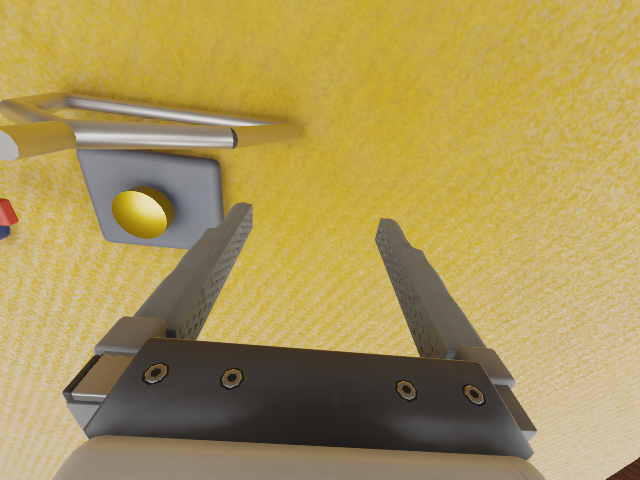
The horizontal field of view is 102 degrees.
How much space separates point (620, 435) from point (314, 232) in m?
0.91

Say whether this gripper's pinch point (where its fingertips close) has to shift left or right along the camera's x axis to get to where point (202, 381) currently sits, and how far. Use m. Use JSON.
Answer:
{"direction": "left", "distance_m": 0.021}

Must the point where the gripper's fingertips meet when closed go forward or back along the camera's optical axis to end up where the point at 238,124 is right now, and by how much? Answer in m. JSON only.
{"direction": "forward", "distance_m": 0.101}

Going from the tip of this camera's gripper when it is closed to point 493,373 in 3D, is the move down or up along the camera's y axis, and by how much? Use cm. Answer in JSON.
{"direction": "down", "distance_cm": 4.9}

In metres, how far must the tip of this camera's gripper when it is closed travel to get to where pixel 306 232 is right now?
0.18

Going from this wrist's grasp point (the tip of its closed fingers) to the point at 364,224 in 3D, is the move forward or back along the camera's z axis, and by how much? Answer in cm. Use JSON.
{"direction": "forward", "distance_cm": 17.3}

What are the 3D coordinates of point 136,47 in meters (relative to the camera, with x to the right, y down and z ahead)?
(-0.176, -0.185, 0.248)

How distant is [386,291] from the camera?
1.300 ft

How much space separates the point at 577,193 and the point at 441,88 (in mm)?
226

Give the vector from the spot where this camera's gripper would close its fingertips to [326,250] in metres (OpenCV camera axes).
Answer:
(0.012, 0.026, 0.192)

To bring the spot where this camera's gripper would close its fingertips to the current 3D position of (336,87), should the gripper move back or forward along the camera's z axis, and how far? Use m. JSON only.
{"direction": "forward", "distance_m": 0.097}

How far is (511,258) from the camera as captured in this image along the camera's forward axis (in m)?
0.37

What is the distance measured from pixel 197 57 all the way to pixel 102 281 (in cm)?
34.1

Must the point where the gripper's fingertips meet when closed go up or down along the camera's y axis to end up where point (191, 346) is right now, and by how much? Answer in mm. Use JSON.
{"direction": "down", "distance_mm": 36}

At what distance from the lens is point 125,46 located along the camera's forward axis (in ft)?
0.81

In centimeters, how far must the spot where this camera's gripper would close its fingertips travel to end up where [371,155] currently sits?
16.8

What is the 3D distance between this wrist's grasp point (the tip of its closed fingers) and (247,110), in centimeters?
18.1

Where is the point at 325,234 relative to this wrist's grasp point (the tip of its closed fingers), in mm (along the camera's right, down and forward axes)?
(10, 4, 180)

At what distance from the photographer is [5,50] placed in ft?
0.81

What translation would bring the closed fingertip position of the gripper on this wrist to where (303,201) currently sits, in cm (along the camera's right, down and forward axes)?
(-1.8, -3.7, 15.7)
